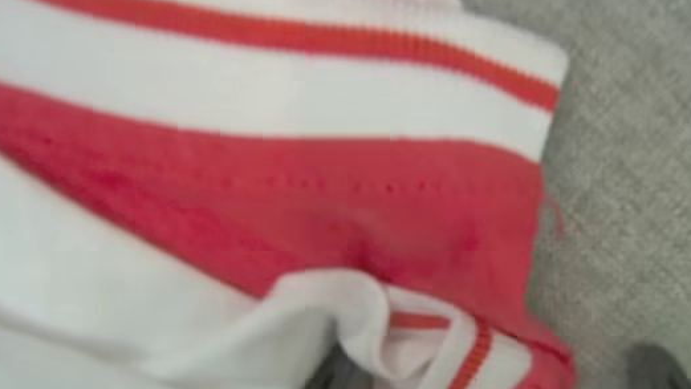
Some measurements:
**Question:** Could you check if pixel <349, 126> is closer to the camera than 200 millimeters?
Options: No | Yes
**Answer:** Yes

**Question:** I want to know how far pixel <253, 238> is from the camera.
Options: 97 millimeters | 163 millimeters | 58 millimeters
**Answer:** 97 millimeters

**Question:** What's the distance from my viewpoint to pixel <114, 295>?
Options: 24 millimeters | 213 millimeters | 103 millimeters | 49 millimeters
**Answer:** 103 millimeters

**Question:** I'd like the distance from the camera to pixel <255, 98>.
Options: 94 millimeters | 53 millimeters | 169 millimeters
**Answer:** 94 millimeters

**Question:** Checking: how far is pixel <391, 304> from my camera right now?
Options: 92 millimeters | 174 millimeters
**Answer:** 92 millimeters

